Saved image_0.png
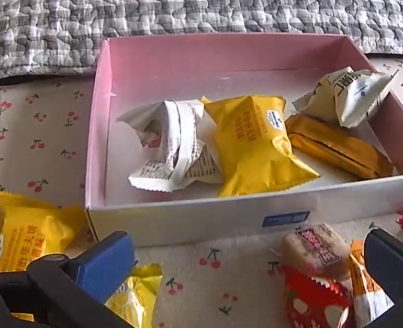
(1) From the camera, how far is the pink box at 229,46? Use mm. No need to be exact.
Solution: 375
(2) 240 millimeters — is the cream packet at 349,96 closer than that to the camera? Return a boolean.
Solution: false
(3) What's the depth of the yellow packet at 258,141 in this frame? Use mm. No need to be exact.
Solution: 265
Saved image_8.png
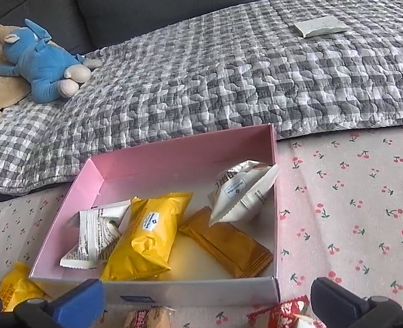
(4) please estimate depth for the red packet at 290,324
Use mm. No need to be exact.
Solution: 194
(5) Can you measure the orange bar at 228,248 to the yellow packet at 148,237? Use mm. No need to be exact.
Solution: 74
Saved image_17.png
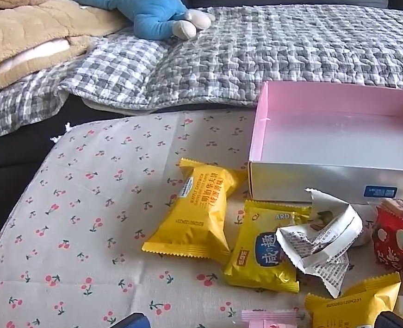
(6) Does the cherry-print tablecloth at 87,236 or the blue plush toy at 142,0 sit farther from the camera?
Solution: blue plush toy
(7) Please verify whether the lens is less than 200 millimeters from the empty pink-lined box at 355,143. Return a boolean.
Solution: false
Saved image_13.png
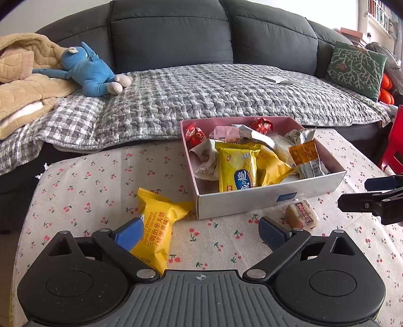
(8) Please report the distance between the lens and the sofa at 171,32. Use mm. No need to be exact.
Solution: 650
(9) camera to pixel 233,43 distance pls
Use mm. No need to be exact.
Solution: 780
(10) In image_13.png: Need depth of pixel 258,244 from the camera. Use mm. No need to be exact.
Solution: 214
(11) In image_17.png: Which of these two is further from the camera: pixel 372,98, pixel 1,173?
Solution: pixel 1,173
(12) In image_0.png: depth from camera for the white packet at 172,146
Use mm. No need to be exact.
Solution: 260
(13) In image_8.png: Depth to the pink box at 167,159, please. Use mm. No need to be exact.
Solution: 415
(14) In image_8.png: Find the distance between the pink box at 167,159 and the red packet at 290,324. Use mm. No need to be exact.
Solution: 270
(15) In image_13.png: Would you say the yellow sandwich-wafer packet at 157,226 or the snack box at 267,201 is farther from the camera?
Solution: snack box
